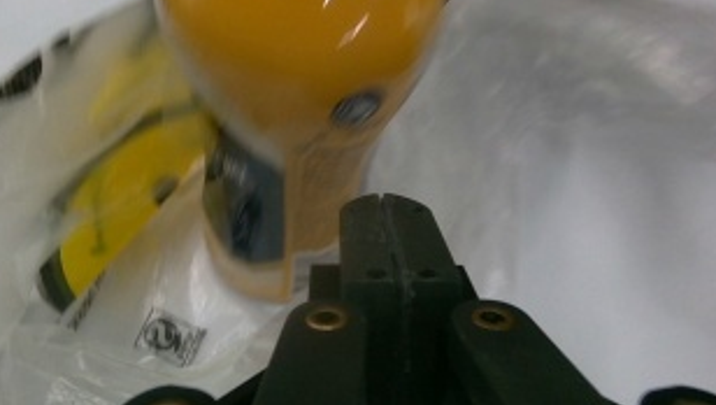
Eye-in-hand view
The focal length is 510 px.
Query: Please report the distance between the lens and the bag at x=596, y=101. In centimetres, please.
Result: 26 cm.
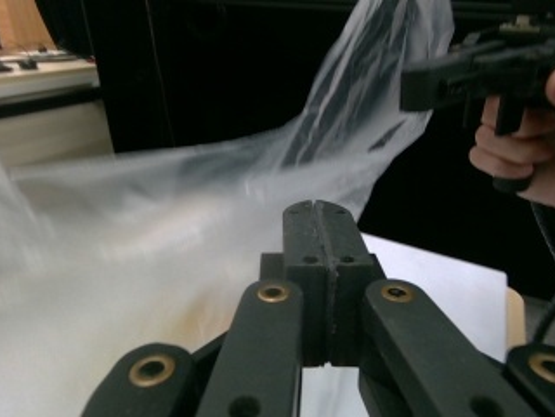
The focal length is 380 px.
Query: Please report the distance between the lens and the surface at x=505, y=52. In centimetres, please.
Result: 20 cm.
